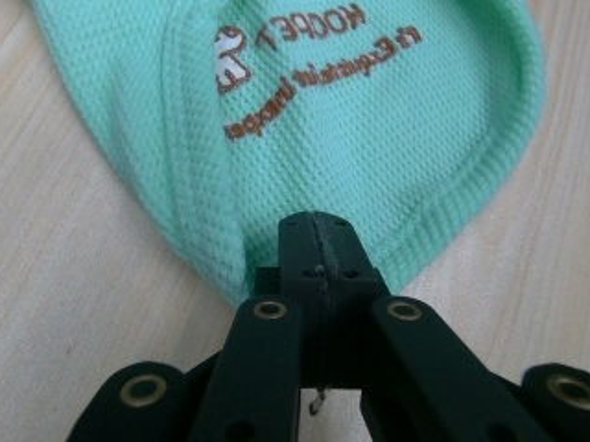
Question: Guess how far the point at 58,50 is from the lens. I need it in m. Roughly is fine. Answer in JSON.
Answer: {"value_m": 0.12}

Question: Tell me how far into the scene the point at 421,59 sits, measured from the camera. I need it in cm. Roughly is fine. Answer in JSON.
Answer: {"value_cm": 14}

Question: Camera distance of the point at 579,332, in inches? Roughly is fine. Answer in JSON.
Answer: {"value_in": 5}

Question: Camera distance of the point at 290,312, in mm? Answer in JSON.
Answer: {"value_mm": 71}

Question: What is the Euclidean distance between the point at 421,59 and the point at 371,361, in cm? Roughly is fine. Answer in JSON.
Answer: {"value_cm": 11}

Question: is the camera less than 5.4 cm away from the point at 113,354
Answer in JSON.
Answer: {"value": false}

